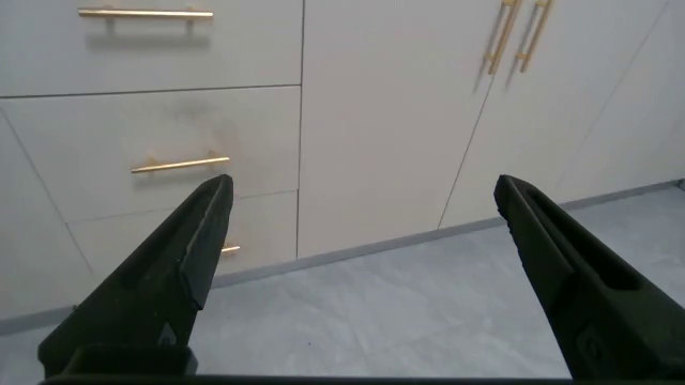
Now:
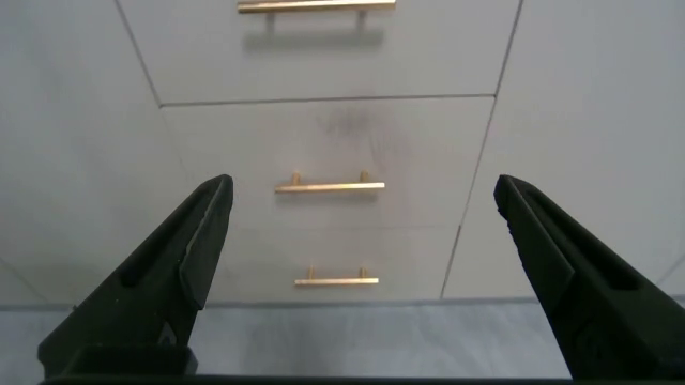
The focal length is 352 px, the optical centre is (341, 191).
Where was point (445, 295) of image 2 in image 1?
[300, 254]
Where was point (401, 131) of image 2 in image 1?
[235, 113]
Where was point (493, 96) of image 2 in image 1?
[299, 85]
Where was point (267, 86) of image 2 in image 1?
[113, 78]
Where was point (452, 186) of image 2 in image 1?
[284, 157]
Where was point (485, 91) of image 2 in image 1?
[292, 82]
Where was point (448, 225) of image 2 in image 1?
[289, 191]
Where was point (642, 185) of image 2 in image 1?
[412, 145]
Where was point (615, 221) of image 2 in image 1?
[405, 175]
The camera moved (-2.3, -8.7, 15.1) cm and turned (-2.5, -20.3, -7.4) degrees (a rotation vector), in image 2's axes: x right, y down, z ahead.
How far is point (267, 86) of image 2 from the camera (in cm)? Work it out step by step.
In image 1: (113, 78)
Lens distortion: small
With the camera's turn undone = (113, 78) rotated by (2.5, 20.3, 7.4) degrees = (274, 60)
Shift in y = 60 - 86 = -26 px
Pixels from centre = 60 - 191 = -131 px
Depth = (focal length · move down - pixels from centre · move ahead) / shift = (352 · (-8.7) - (-131) · 15.1) / (-26) = (-3062.4 - (-1978.1)) / (-26) = -1084.3 / (-26) = 41.7 cm
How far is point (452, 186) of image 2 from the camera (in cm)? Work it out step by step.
In image 1: (284, 157)
Lens distortion: small
With the camera's turn undone = (284, 157) rotated by (2.5, 20.3, 7.4) degrees = (416, 142)
Shift in y = 142 - 186 = -44 px
Pixels from centre = 142 - 191 = -49 px
Depth = (focal length · move down - pixels from centre · move ahead) / shift = (352 · (-8.7) - (-49) · 15.1) / (-44) = (-3062.4 - (-739.9)) / (-44) = -2322.5 / (-44) = 52.8 cm
